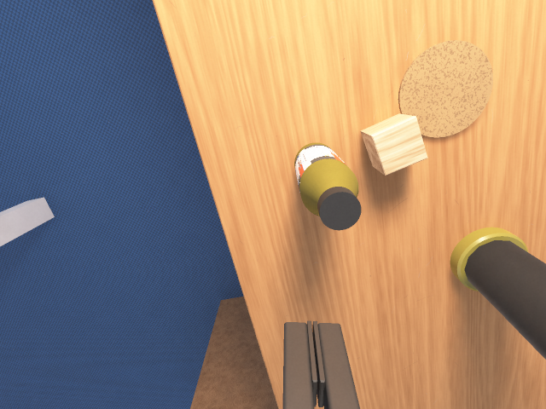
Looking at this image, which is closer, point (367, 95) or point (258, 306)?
point (367, 95)

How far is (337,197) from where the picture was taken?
0.679ft

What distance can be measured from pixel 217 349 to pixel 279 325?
96.6 cm

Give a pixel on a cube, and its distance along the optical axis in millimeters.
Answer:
(394,143), 303 millimeters

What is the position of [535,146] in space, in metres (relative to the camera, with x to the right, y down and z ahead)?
(0.312, -0.068, 0.347)

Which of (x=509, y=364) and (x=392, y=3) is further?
(x=509, y=364)

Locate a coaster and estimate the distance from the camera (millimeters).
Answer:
(446, 88), 322 millimeters

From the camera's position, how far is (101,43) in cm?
116.4

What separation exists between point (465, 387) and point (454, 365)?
5.5 cm

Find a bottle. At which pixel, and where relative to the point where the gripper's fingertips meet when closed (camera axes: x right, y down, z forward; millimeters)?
[328,186], offset (27, -64, 110)

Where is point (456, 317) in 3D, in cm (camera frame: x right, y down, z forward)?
(27.5, 16.9, 43.7)

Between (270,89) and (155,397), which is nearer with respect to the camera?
(270,89)

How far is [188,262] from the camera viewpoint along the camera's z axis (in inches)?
59.61

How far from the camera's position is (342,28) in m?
0.308

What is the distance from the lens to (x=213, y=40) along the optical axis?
1.029ft

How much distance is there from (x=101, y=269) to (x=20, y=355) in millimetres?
874

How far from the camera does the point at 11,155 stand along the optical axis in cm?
133.1

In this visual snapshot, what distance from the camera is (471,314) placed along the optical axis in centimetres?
43.5

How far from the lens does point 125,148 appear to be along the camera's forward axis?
1310 millimetres

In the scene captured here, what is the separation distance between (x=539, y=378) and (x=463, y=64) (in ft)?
1.706
